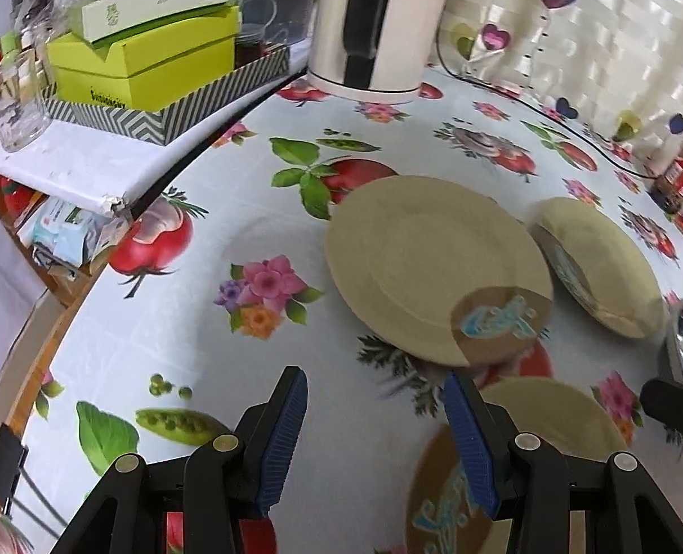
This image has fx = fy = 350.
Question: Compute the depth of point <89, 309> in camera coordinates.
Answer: 0.173 m.

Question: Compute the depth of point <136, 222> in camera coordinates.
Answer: 0.210 m.

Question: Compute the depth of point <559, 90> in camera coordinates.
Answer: 0.432 m.

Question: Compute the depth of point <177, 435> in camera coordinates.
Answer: 0.143 m.

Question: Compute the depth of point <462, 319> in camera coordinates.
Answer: 0.187 m.

